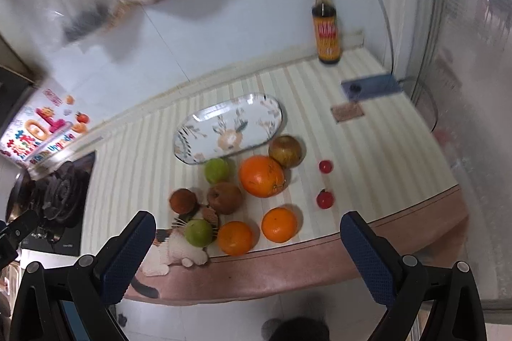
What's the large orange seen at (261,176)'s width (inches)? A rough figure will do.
Something like 3 inches.
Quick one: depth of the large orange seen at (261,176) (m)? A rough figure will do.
The camera is 0.39 meters from the large orange seen at (261,176).
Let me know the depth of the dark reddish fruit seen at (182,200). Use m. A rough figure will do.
Around 0.43 meters.
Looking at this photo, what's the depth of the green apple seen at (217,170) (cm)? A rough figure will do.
Roughly 44 centimeters.
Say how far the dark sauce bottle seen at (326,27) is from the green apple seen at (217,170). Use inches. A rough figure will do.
The distance is about 17 inches.
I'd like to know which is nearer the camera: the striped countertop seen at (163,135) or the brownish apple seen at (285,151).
The brownish apple.
